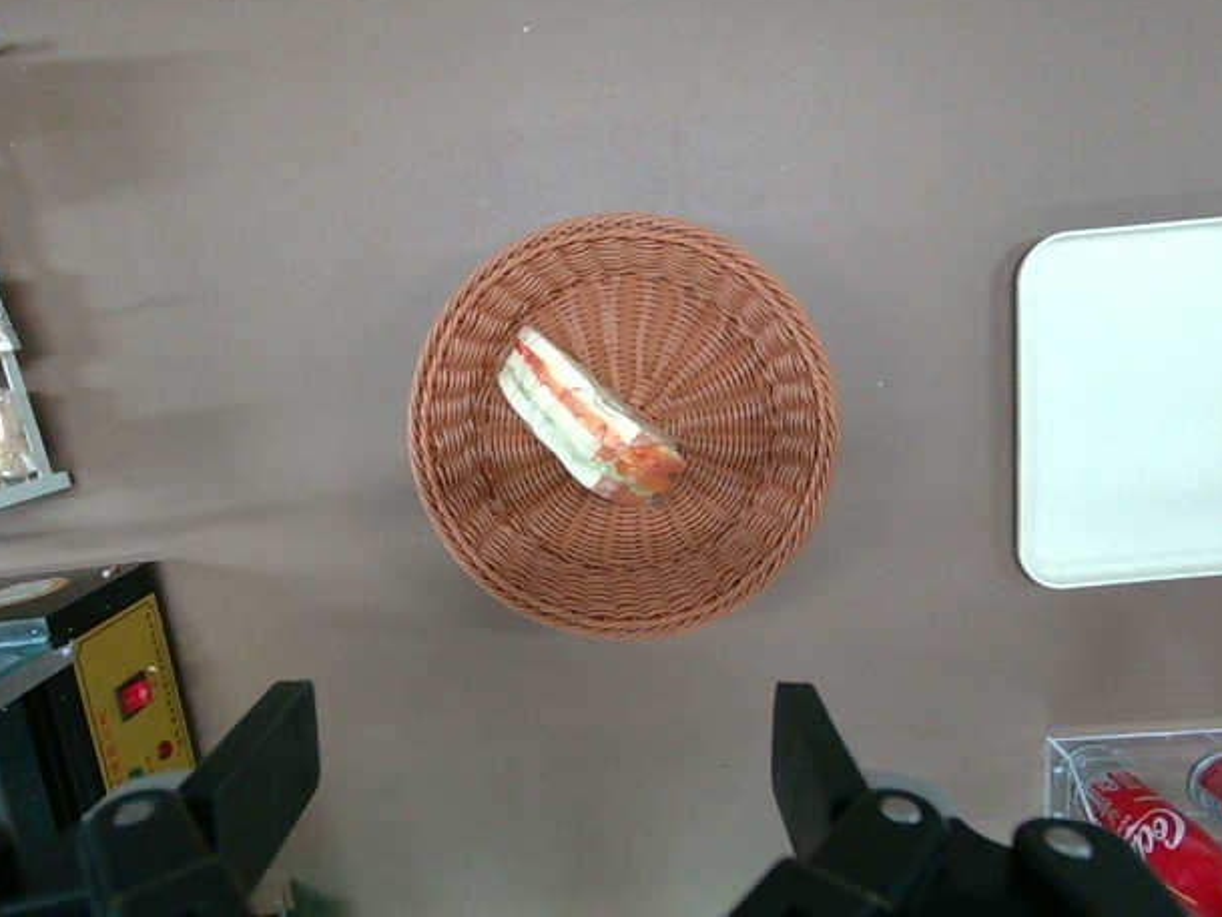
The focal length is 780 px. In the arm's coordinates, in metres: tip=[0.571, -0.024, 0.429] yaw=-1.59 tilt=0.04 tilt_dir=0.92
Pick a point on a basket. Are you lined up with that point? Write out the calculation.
Basket: at (677, 320)
Going straight down, the gripper lands at: (602, 463)
Gap right in the picture ≈ 0.050 m
Gap up in the picture ≈ 0.084 m
Picture right, in the arm's axes = (cos(yaw), sin(yaw)) = (cos(-1.59), sin(-1.59)) = (-0.019, -1.000)
Picture up, in the arm's axes = (-sin(yaw), cos(yaw)) = (1.000, -0.019)
Move = gap right × picture right + gap up × picture up = 0.050 × (-0.019, -1.000) + 0.084 × (1.000, -0.019) = (0.083, -0.052) m
Goal = tip + move = (0.571, -0.024) + (0.083, -0.052) = (0.654, -0.076) m
Distance to move = √(0.083² + (-0.052)²) = 0.098 m
Lined up (within 0.02 m)? 0.098 ≥ 0.02, so no
